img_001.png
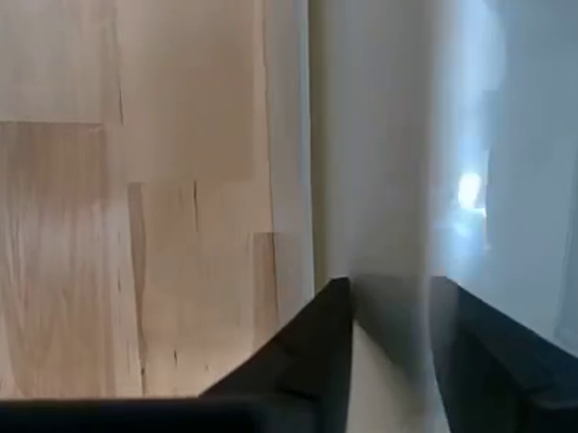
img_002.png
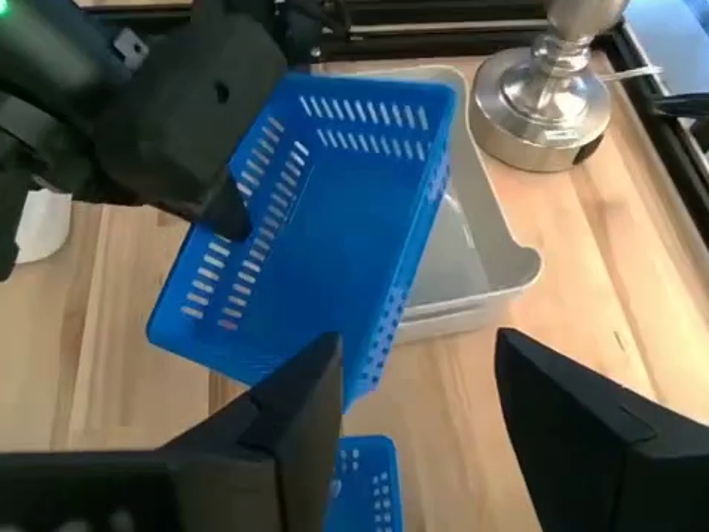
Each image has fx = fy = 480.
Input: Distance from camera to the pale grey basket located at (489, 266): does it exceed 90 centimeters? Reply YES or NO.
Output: NO
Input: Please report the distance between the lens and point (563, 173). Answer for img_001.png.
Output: 20.7 centimeters or so.
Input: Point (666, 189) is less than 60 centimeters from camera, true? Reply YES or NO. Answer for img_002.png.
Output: YES
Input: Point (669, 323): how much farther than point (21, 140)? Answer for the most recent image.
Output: 18.8 centimeters.
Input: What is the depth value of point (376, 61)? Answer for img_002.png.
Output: The camera is 50.1 centimeters from point (376, 61).
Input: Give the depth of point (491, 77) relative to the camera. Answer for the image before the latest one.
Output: It's roughly 19.2 centimeters from the lens.
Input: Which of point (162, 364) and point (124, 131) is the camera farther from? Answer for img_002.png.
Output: Point (162, 364), by depth.
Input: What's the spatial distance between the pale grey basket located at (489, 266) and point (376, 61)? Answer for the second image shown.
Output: It's about 25.9 centimeters.
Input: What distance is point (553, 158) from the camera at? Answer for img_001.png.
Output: Estimated at 20.5 centimeters.
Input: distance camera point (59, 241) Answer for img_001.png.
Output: The camera is 18.8 centimeters from point (59, 241).
